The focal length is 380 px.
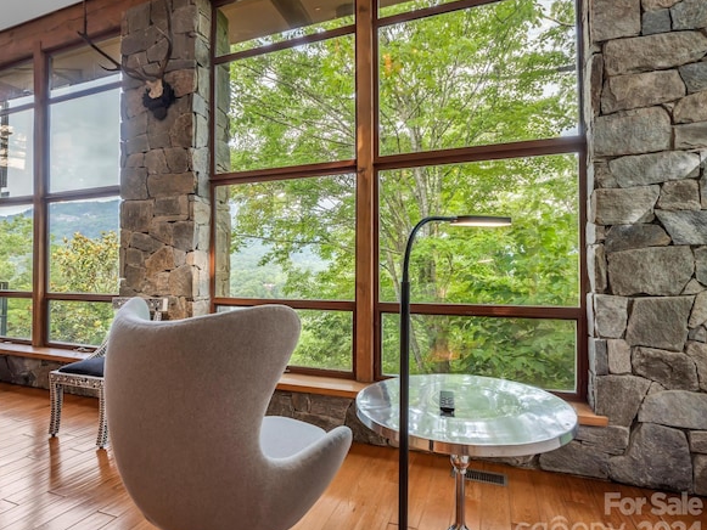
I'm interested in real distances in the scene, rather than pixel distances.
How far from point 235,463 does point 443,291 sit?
1.84m

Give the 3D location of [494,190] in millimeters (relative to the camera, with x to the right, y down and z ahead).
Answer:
(905, -480, 2521)

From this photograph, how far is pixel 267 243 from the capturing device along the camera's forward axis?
10.0 feet

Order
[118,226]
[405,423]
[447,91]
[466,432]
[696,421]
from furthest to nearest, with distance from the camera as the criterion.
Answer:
[118,226] > [447,91] > [696,421] > [466,432] > [405,423]

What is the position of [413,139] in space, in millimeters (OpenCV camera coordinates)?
(411, -875, 2711)

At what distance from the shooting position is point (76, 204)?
369 cm

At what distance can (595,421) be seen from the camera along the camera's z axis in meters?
2.07

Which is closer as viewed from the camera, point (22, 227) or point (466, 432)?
point (466, 432)

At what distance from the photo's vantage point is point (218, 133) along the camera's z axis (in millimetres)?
3250

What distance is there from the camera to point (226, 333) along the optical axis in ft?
3.28

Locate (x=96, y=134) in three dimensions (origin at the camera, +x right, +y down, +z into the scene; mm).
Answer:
(-2479, -1259, 3651)

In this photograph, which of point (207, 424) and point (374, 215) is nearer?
point (207, 424)

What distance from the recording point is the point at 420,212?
2.70 m

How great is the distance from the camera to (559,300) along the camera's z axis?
2382 millimetres

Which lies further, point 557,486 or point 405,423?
point 557,486

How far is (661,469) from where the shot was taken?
2.02 metres

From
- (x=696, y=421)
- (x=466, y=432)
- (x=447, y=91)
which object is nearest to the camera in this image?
(x=466, y=432)

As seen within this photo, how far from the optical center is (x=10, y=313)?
3.95 m

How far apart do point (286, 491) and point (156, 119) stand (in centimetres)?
315

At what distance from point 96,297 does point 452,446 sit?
3.60 meters

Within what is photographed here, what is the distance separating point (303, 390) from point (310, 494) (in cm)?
142

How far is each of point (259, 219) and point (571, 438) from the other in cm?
254

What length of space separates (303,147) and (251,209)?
66cm
